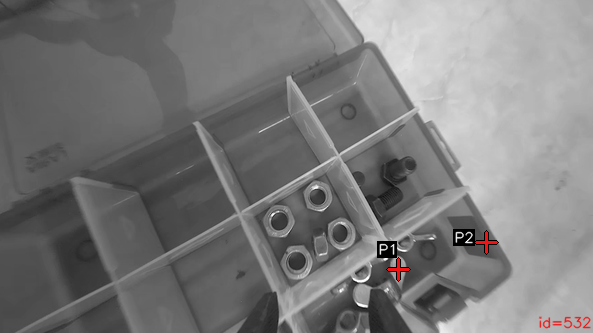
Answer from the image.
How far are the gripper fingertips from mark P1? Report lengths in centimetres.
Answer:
11.9 centimetres
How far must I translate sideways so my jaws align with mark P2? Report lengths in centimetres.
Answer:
12.6 centimetres right
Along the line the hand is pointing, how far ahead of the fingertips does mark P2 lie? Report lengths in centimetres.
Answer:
6.9 centimetres
